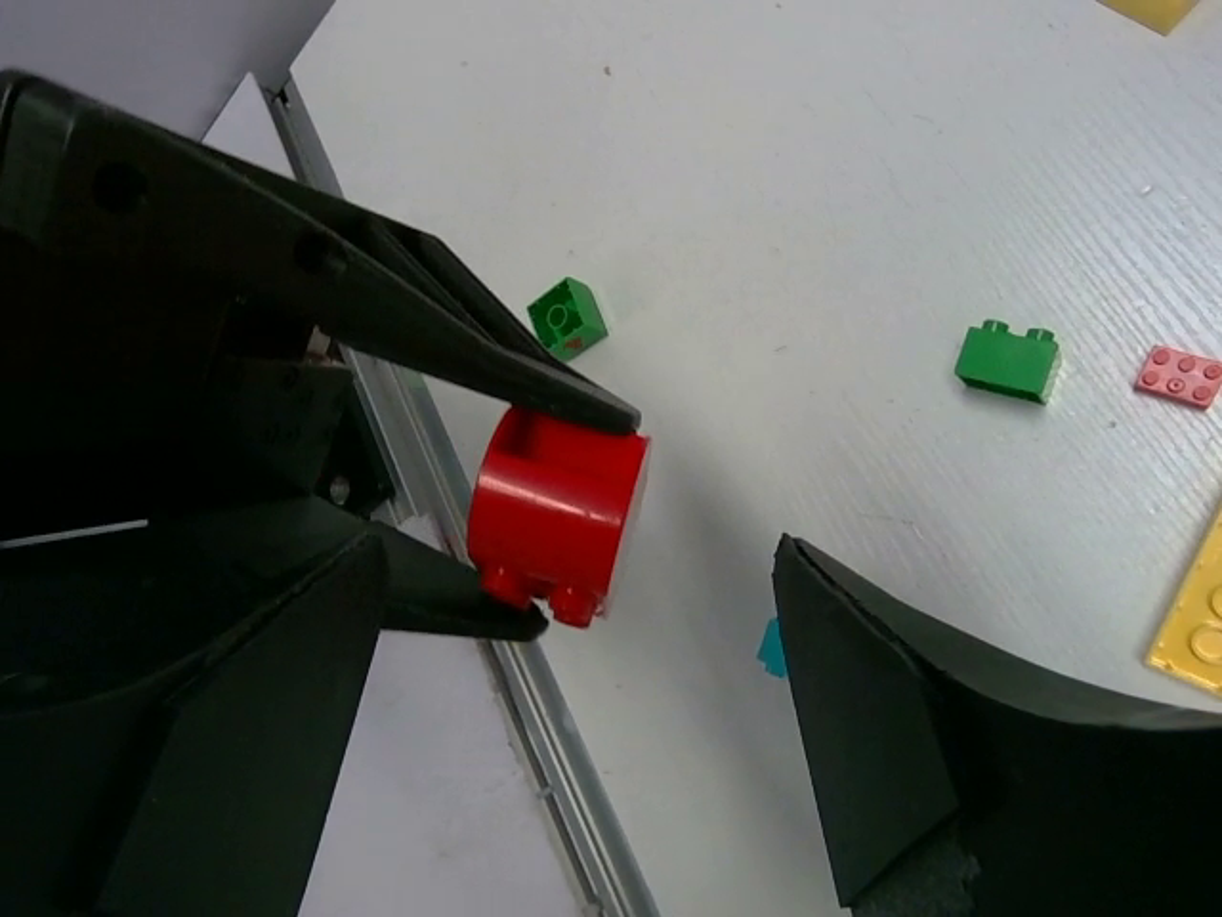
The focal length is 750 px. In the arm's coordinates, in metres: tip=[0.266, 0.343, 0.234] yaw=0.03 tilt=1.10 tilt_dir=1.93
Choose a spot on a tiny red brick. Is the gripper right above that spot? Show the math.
Tiny red brick: pixel (1180, 377)
Spot straight below the gripper: (592, 553)
Offset right in the picture ~ 0.119 m
Offset up in the picture ~ 0.064 m
Picture right, in the arm's axes = (cos(yaw), sin(yaw)) = (cos(0.03), sin(0.03)) = (1.000, 0.030)
Picture up, in the arm's axes = (-sin(yaw), cos(yaw)) = (-0.030, 1.000)
Move = offset right * picture right + offset up * picture up = 0.119 * (1.000, 0.030) + 0.064 * (-0.030, 1.000) = (0.117, 0.068) m
Target = tip + move = (0.266, 0.343) + (0.117, 0.068) = (0.383, 0.411) m
Length of the move = sqrt(0.117**2 + 0.068**2) = 0.135 m
Lined up (within 0.02 m)? 0.135 >= 0.02, so no
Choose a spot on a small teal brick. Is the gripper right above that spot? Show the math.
Small teal brick: pixel (766, 654)
Spot straight below the gripper: (592, 553)
Offset right in the picture ~ -0.034 m (as if seen from straight overhead; perspective puts the point's pixel right of the landing spot)
Offset up in the picture ~ -0.042 m
Picture right, in the arm's axes = (cos(yaw), sin(yaw)) = (cos(0.03), sin(0.03)) = (1.000, 0.030)
Picture up, in the arm's axes = (-sin(yaw), cos(yaw)) = (-0.030, 1.000)
Move = offset right * picture right + offset up * picture up = -0.034 * (1.000, 0.030) + (-0.042) * (-0.030, 1.000) = (-0.033, -0.043) m
Target = tip + move = (0.266, 0.343) + (-0.033, -0.043) = (0.233, 0.300) m
Length of the move = sqrt((-0.033)**2 + (-0.043)**2) = 0.054 m
Lined up (within 0.02 m)? 0.054 >= 0.02, so no
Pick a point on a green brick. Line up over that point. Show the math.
Green brick: pixel (999, 362)
Spot straight below the gripper: (592, 553)
Offset right in the picture ~ 0.062 m
Offset up in the picture ~ 0.072 m
Picture right, in the arm's axes = (cos(yaw), sin(yaw)) = (cos(0.03), sin(0.03)) = (1.000, 0.030)
Picture up, in the arm's axes = (-sin(yaw), cos(yaw)) = (-0.030, 1.000)
Move = offset right * picture right + offset up * picture up = 0.062 * (1.000, 0.030) + 0.072 * (-0.030, 1.000) = (0.060, 0.074) m
Target = tip + move = (0.266, 0.343) + (0.060, 0.074) = (0.326, 0.417) m
Length of the move = sqrt(0.060**2 + 0.074**2) = 0.095 m
Already lined up (within 0.02 m)? 0.095 >= 0.02, so no
